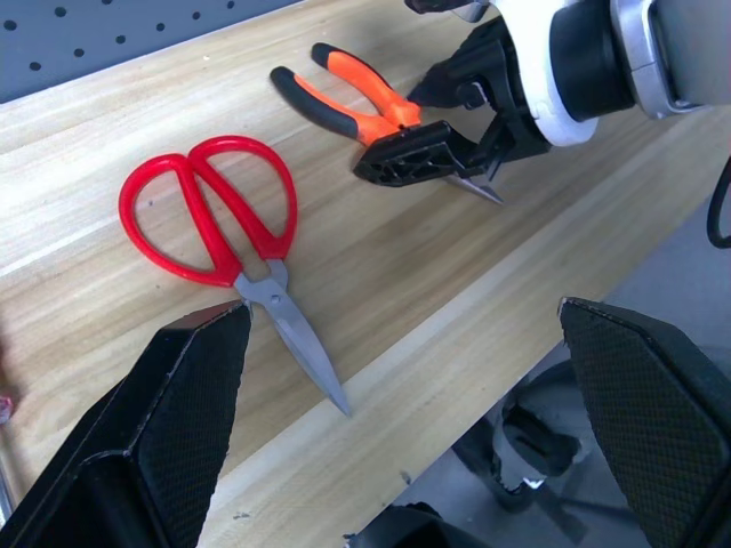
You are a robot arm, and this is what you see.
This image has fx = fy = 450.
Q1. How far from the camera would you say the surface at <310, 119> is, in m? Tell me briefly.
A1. Maybe 0.284m.

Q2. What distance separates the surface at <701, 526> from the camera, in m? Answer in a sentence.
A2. It's about 0.061m away.

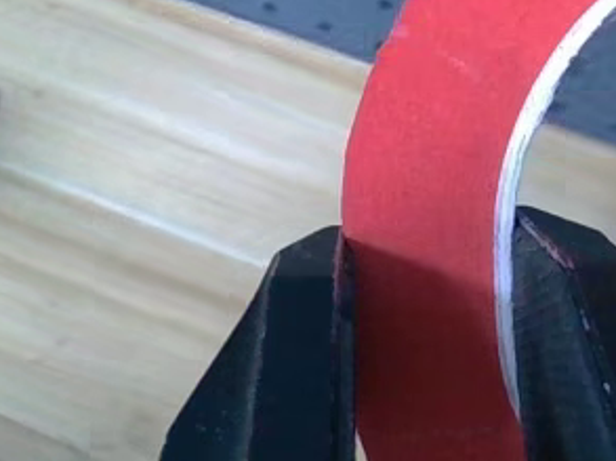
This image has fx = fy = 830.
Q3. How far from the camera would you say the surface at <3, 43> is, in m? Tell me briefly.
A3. Maybe 0.349m.

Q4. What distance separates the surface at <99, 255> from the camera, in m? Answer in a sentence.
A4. It's about 0.308m away.

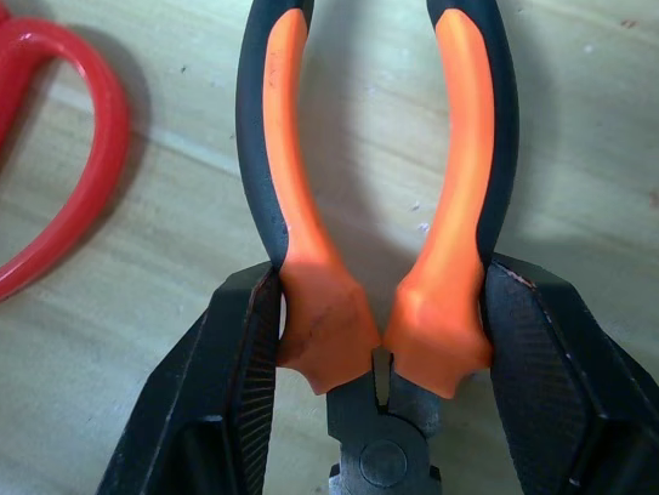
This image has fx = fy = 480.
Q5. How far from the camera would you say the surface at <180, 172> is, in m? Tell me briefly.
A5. Maybe 0.116m.

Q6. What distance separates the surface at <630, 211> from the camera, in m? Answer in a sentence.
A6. It's about 0.111m away.

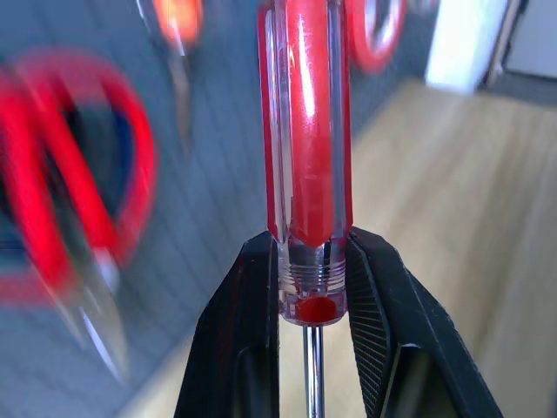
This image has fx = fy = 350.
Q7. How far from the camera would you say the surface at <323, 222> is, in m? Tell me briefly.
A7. Maybe 0.091m.

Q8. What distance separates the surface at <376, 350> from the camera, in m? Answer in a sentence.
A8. It's about 0.065m away.

